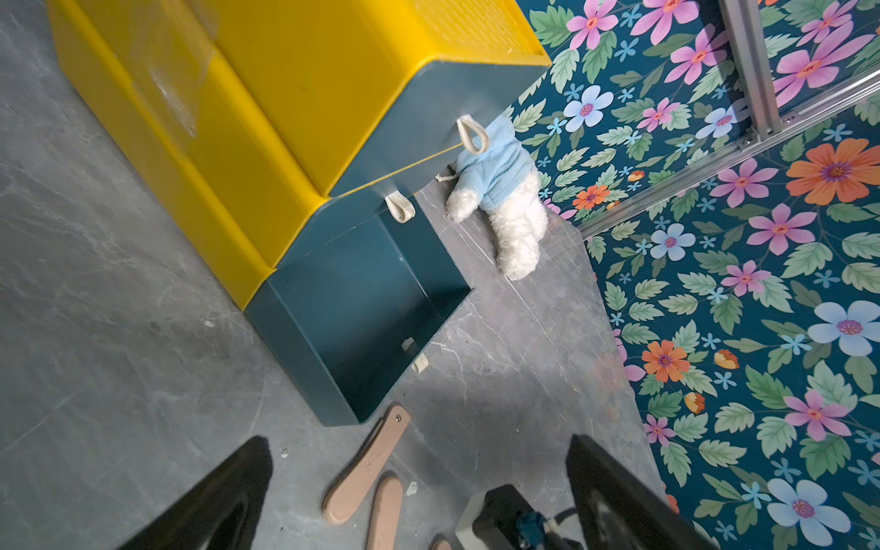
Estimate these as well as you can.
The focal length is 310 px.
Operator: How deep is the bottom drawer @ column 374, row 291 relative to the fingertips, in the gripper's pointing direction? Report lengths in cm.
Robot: 22.3
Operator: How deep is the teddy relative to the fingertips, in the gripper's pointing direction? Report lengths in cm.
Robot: 41.6
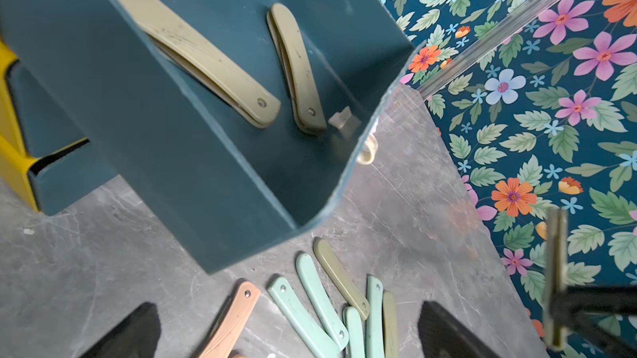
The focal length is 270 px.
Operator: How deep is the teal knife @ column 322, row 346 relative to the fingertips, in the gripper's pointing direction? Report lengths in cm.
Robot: 10.0
